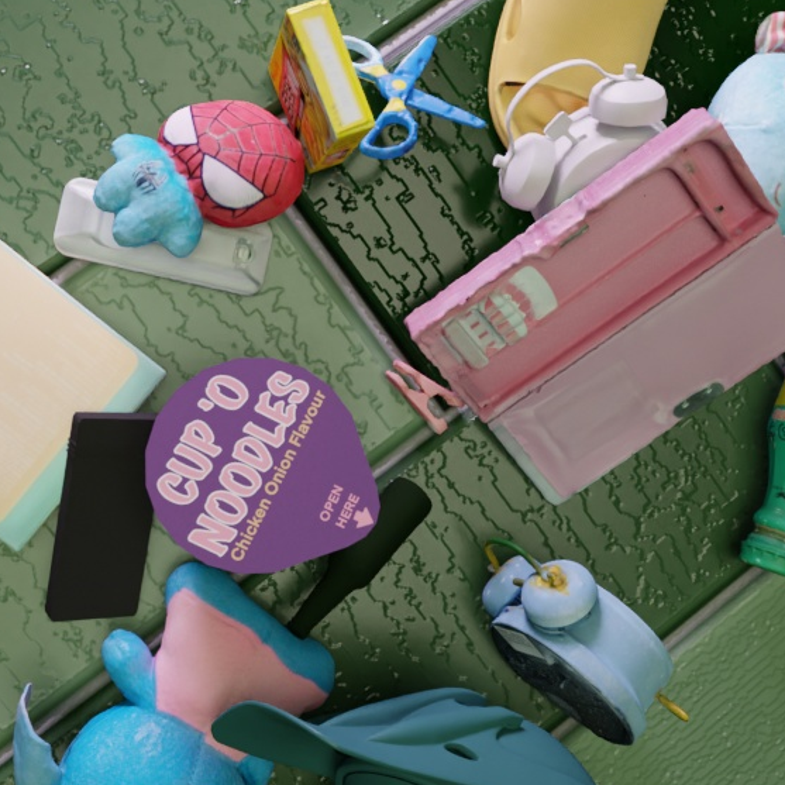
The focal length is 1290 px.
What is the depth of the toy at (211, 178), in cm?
79.9
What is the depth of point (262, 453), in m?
0.725
